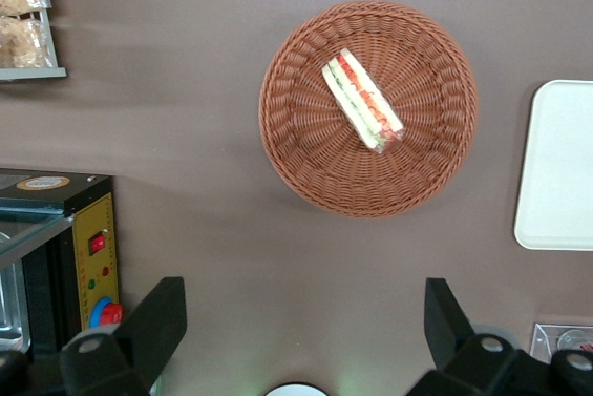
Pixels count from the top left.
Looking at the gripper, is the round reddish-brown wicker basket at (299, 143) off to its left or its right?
Hmm, left.
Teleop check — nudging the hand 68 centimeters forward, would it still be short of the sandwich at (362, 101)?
no
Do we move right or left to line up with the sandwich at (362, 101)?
The sandwich at (362, 101)? right.
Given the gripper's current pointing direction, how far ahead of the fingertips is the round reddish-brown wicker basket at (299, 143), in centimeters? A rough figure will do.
The round reddish-brown wicker basket at (299, 143): 44 centimeters.
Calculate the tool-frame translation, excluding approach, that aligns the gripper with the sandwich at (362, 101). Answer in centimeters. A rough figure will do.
Move the gripper 4 centimeters right and 6 centimeters up.
